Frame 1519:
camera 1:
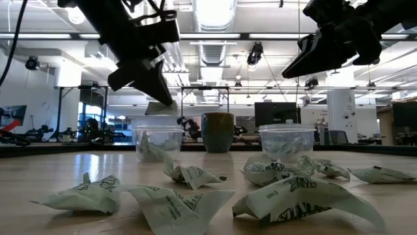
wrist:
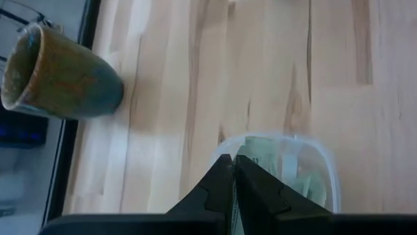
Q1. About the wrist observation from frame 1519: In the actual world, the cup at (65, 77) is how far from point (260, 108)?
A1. 20.7 cm

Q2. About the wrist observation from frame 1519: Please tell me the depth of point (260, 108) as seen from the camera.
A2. 21.4 cm

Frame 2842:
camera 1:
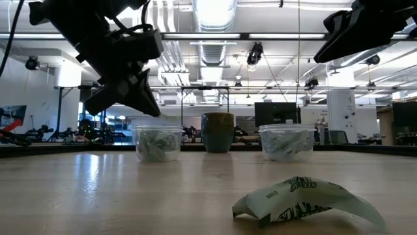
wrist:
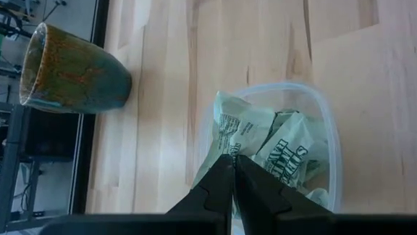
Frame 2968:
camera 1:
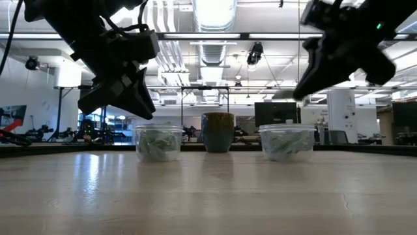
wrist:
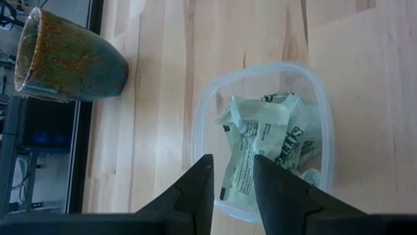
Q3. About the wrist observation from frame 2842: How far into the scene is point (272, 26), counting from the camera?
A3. 20.0 cm

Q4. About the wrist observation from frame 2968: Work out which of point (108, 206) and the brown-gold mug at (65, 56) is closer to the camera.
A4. the brown-gold mug at (65, 56)

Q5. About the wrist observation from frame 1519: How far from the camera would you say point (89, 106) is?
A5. 28.7 cm

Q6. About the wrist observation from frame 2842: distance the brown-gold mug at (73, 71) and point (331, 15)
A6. 25.9 cm

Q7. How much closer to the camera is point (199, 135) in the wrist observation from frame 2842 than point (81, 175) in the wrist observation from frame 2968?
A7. 14.0 cm

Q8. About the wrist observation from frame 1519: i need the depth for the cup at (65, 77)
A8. 25.1 cm

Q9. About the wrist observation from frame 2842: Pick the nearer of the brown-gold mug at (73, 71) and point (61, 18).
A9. the brown-gold mug at (73, 71)

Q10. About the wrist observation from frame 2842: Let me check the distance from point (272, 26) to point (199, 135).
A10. 11.9 cm

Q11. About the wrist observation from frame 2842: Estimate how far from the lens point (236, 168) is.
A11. 9.6 cm

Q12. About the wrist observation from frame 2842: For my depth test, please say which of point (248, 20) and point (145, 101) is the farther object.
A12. point (145, 101)

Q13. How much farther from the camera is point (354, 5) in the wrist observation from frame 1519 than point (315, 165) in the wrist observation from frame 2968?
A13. 3.8 cm

